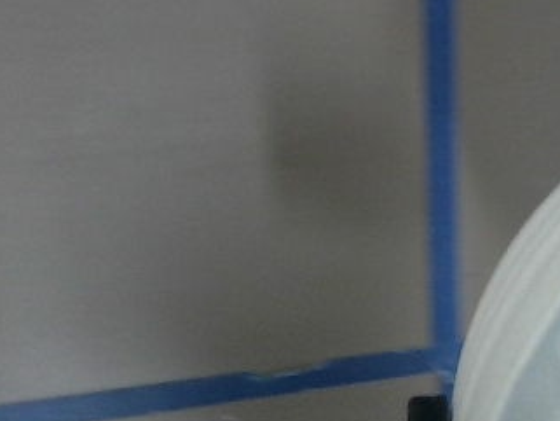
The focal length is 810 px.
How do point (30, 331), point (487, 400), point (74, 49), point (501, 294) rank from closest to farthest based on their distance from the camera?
point (487, 400) → point (501, 294) → point (74, 49) → point (30, 331)

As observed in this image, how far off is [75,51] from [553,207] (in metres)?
0.142

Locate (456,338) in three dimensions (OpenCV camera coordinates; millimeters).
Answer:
(57, 41, 260)

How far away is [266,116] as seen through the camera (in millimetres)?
240

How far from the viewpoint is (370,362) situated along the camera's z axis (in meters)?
0.261

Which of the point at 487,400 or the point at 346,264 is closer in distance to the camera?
the point at 487,400

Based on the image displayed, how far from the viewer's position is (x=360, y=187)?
0.247 metres

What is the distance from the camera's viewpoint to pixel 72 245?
248 mm

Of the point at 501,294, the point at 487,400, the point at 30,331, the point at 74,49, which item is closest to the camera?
the point at 487,400

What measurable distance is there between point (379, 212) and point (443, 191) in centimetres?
2.1

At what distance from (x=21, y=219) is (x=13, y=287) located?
0.021 m

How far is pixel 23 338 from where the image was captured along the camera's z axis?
0.254 metres

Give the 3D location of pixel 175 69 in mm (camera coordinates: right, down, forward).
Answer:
(-30, -41, 236)

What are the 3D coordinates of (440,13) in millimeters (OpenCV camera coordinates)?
(47, -59, 234)

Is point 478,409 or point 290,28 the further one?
point 290,28

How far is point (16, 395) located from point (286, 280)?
8.7 centimetres

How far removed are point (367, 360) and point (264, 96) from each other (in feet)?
0.296

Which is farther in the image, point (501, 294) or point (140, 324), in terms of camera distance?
point (140, 324)

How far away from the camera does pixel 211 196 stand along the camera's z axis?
0.806 ft

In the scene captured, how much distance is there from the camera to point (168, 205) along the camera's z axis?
0.806 feet

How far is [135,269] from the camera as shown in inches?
9.86

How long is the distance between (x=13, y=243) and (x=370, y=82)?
0.373 feet

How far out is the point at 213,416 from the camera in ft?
0.864
